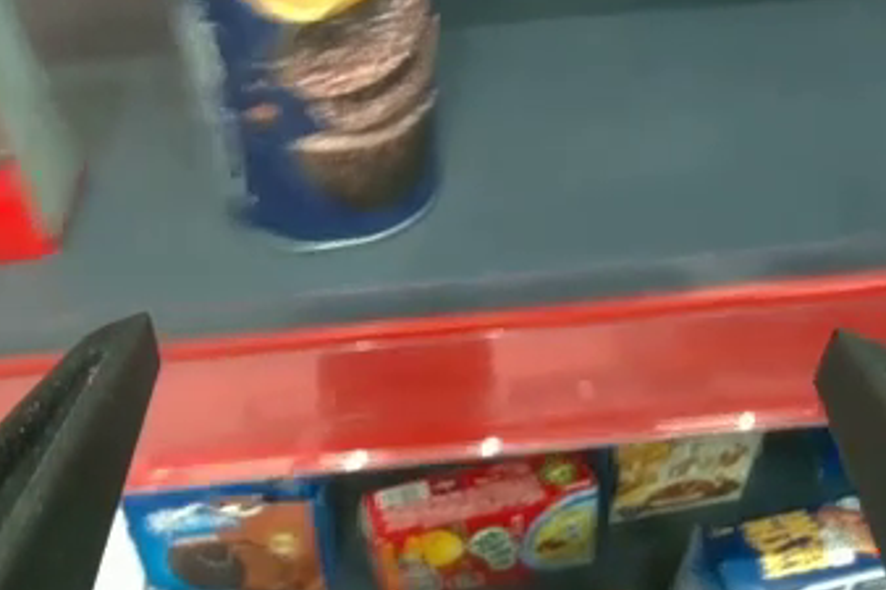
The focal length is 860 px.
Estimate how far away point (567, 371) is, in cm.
21.6
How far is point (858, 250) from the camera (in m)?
0.219
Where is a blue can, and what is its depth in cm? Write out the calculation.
Position in the image: (328, 51)
Endpoints: (218, 83), (436, 83)
Size in the image = 436 − 218 = 218 px
Actual size ≈ 5.2 cm
Distance = focal length × actual size ÷ size in the image = 860 × 5.2 ÷ 218 = 20.5 cm
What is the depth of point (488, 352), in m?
0.213
